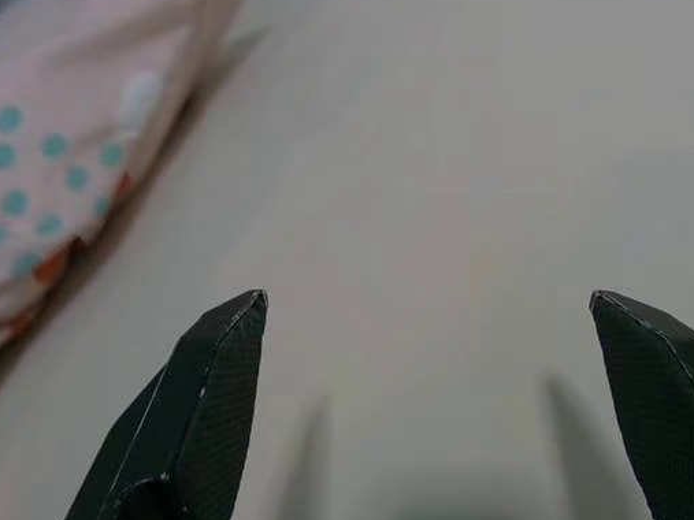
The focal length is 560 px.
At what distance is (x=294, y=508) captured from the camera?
155mm

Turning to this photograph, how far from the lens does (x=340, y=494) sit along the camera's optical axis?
0.499 feet

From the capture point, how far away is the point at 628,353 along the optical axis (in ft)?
0.30

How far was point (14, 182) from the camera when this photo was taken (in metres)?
0.31

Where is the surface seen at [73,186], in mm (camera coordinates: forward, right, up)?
(315, -151, 41)

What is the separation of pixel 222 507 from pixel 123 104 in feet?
1.02

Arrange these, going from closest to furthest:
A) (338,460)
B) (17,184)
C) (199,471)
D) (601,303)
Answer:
(199,471), (601,303), (338,460), (17,184)

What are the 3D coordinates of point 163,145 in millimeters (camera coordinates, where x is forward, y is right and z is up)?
(358, -117, 73)

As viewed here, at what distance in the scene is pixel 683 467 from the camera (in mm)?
75

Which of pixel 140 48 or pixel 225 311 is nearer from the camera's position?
pixel 225 311

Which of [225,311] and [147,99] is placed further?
[147,99]

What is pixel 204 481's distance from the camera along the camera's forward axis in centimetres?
7.6

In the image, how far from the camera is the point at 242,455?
9.3cm

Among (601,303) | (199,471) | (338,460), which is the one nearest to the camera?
(199,471)

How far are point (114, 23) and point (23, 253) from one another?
6.38 inches

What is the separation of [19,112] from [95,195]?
0.06 metres

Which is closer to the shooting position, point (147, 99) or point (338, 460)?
point (338, 460)

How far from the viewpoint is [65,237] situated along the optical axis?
302mm

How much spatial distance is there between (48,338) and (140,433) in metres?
0.22

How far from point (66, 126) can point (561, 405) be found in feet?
1.00

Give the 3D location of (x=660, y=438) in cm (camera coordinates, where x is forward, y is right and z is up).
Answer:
(8.1, 4.7, -2.7)

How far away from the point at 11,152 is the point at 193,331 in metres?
0.28

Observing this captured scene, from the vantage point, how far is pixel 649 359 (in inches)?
3.33
